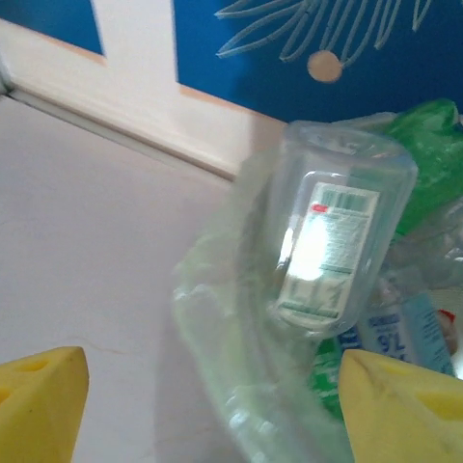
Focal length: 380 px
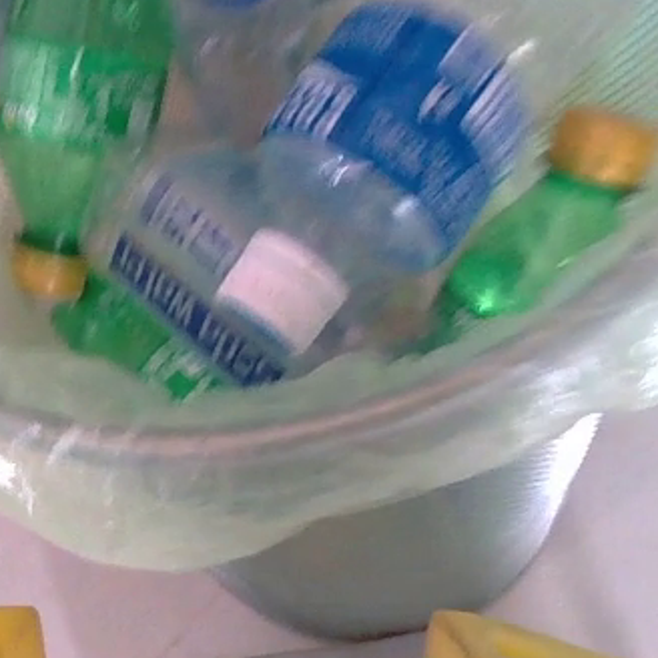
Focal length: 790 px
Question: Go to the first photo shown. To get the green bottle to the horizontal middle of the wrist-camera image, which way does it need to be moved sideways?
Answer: left

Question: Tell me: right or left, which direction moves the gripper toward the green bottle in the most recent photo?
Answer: left

